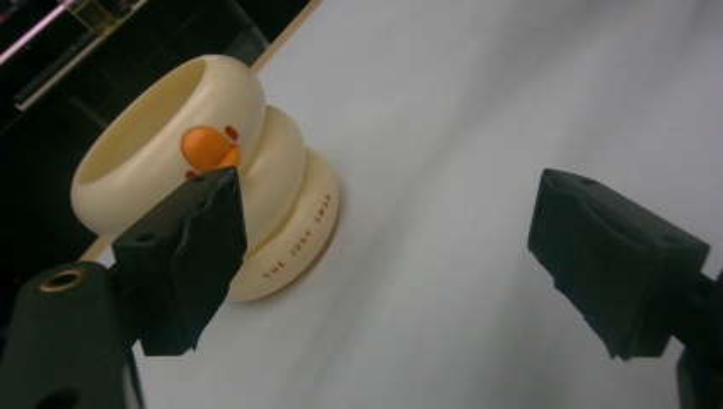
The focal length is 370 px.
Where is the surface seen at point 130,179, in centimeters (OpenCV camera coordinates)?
(-8.8, -0.9, 13.9)

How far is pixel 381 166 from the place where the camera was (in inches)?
8.73

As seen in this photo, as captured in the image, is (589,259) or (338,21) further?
(338,21)

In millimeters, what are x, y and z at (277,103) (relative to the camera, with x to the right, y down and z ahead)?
(-82, -98, 357)

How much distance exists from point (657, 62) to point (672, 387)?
0.464ft

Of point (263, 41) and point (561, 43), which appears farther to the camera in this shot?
point (263, 41)

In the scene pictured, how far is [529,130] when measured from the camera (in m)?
0.18

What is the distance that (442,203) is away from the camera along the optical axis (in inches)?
7.13

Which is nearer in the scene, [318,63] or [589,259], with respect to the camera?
[589,259]

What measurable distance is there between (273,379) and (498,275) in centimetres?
11.1

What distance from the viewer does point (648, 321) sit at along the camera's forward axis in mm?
68

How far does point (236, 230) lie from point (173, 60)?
1780 mm

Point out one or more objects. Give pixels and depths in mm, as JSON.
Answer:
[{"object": "cream ribbed cup", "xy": [258, 190], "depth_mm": 163}]

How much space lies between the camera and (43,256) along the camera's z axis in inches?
48.79

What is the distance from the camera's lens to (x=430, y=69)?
256mm

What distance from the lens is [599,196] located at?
0.08 m

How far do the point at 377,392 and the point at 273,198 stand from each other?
0.09 metres

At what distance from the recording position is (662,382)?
10.3cm
